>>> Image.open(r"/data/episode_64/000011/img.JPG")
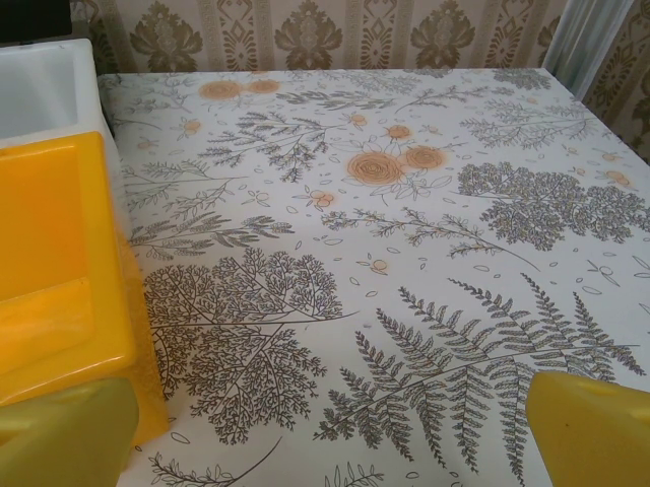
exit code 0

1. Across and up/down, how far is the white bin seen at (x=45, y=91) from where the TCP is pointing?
I'd say 7.2 inches left and 2.1 inches up.
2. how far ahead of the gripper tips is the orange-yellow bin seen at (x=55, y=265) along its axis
Estimated 4.3 inches.
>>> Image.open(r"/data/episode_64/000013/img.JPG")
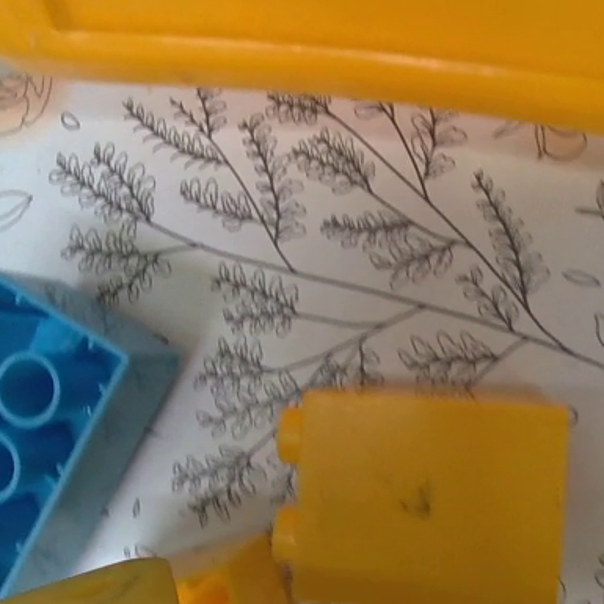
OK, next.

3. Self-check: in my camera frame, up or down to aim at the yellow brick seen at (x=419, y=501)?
It has to go up to point at the yellow brick seen at (x=419, y=501).
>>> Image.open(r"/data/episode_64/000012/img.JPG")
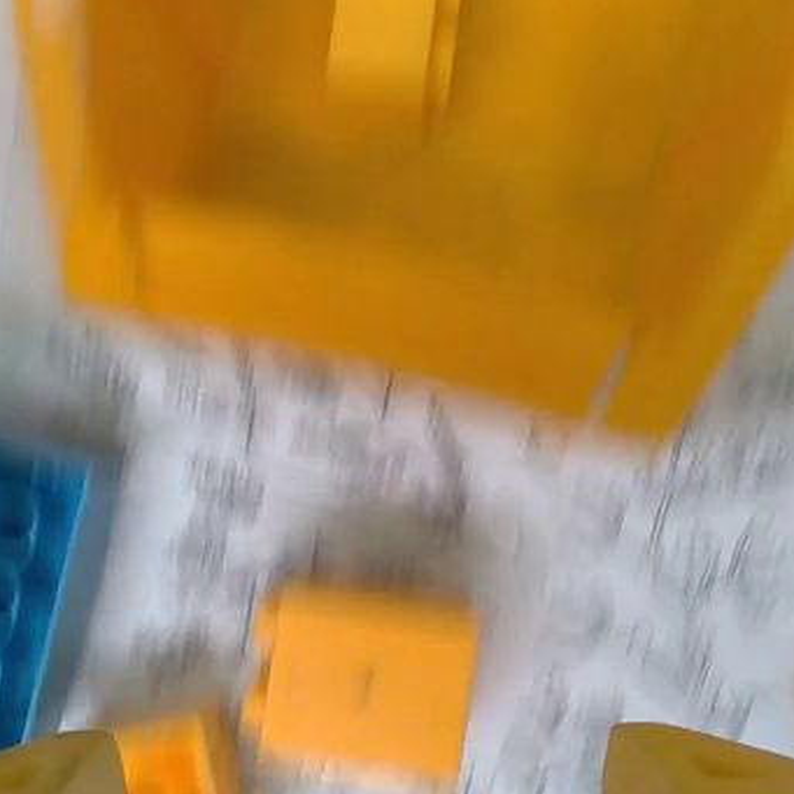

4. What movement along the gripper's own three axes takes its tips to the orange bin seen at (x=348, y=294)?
0.1 inches left, 0.9 inches up and 3.6 inches forward.
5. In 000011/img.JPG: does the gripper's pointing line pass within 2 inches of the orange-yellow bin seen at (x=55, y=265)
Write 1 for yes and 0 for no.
0
